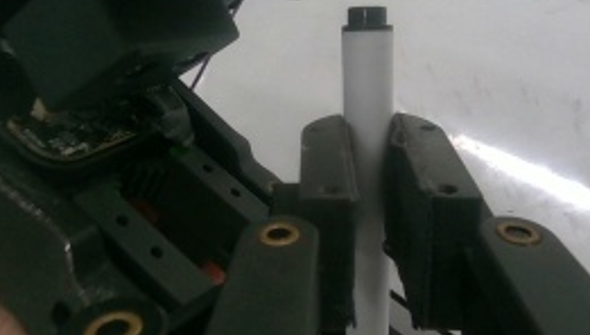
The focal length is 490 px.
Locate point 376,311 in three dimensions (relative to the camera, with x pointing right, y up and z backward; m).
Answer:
(0.019, -0.032, -0.112)

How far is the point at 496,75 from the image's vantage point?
0.711 ft

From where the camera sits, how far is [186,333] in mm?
64

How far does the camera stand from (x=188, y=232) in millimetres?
152

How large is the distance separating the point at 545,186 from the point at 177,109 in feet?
0.480

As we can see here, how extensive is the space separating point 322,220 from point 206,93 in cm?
26.7

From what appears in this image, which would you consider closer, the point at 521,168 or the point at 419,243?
the point at 419,243

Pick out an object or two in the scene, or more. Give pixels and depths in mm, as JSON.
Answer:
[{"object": "white marker", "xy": [367, 84], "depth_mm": 95}]

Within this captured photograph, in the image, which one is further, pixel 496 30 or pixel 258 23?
pixel 258 23

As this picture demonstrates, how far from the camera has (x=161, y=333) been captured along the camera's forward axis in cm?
5.7

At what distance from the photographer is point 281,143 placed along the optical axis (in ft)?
0.924

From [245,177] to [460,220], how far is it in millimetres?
95

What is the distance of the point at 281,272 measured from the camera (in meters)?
0.065

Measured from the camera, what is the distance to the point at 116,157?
12.8cm

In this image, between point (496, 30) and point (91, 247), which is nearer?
point (91, 247)

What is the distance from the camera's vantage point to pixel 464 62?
227 mm

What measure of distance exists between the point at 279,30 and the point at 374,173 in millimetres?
222

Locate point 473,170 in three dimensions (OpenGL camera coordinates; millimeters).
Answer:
(79, -1, -213)
